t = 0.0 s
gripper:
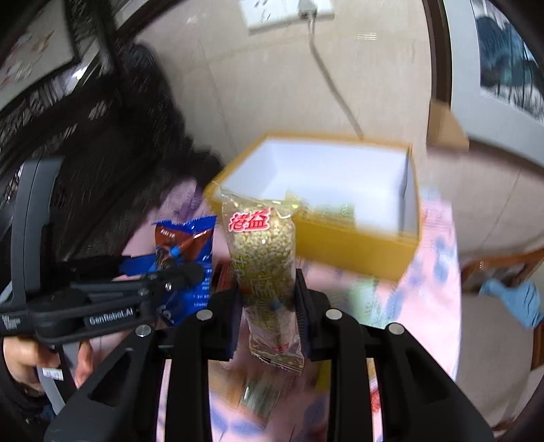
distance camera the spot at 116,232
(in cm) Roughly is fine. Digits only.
41

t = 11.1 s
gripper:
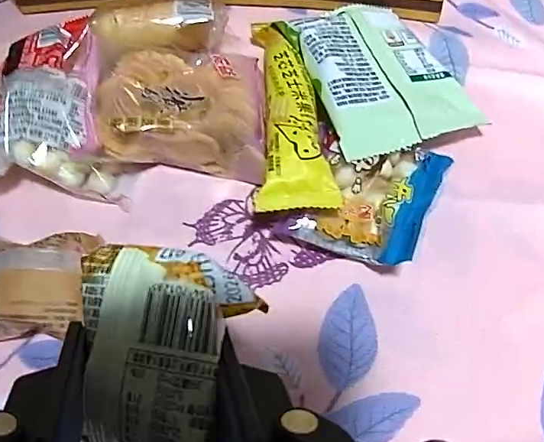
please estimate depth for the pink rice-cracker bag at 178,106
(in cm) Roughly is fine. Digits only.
22

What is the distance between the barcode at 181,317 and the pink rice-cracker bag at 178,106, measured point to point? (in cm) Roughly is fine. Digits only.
14

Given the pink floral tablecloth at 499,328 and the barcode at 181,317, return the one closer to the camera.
barcode

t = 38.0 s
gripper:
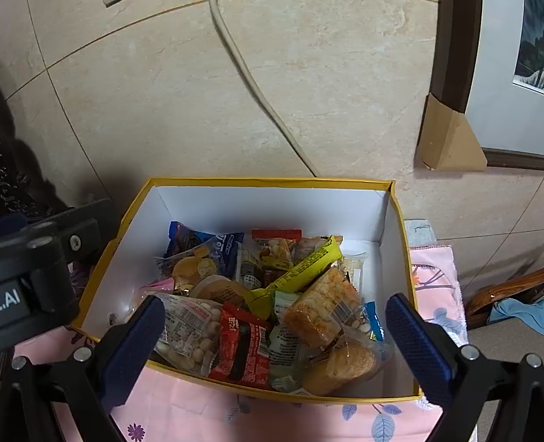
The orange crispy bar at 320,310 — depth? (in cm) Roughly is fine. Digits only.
24

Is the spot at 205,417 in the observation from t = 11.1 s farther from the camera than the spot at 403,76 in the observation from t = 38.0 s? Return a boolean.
false

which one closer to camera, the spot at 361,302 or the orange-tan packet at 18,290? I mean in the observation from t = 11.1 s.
orange-tan packet at 18,290

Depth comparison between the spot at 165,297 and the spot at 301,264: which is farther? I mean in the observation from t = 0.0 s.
spot at 301,264

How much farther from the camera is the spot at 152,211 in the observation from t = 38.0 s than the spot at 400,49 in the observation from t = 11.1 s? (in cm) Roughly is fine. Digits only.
11

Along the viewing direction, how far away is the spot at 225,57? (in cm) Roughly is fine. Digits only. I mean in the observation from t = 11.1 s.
24

